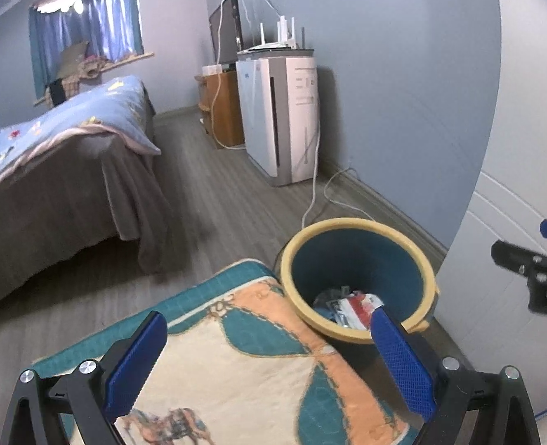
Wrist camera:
Between the surface at 175,130 and the surface at 263,355, the nearer to the camera turns out to be the surface at 263,355.
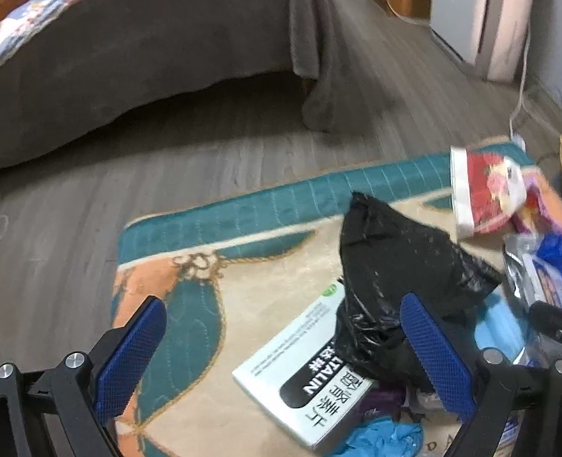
Between the surface at 503,183 and the surface at 390,49, the nearer to the camera turns out to be the surface at 503,183.
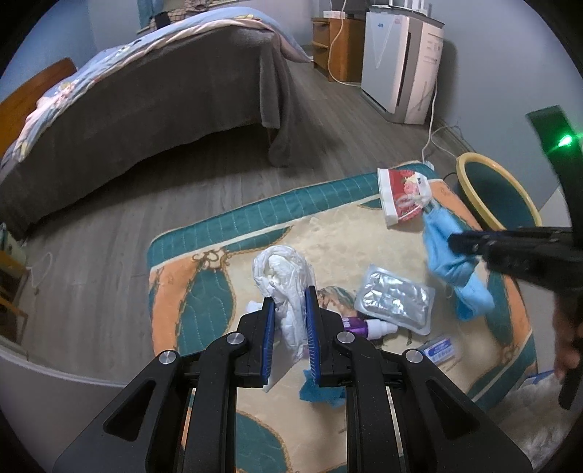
Between the surface at 274,179 and the surface at 156,240, the nearer to the camera turns out to be the surface at 156,240.
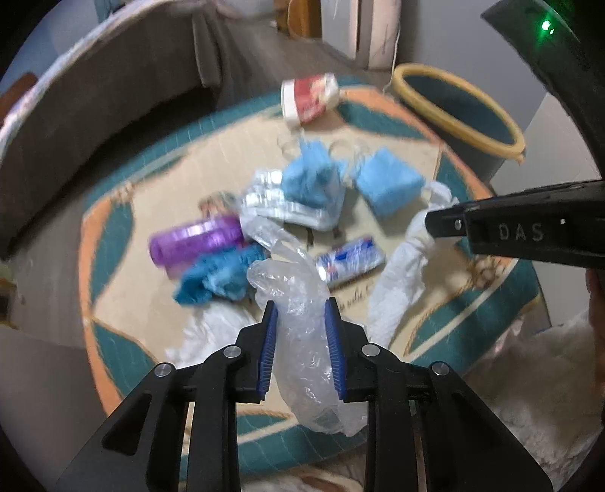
Between the surface at 154,197 and the surface at 404,321, the nearer to the camera turns out to be the surface at 404,321.
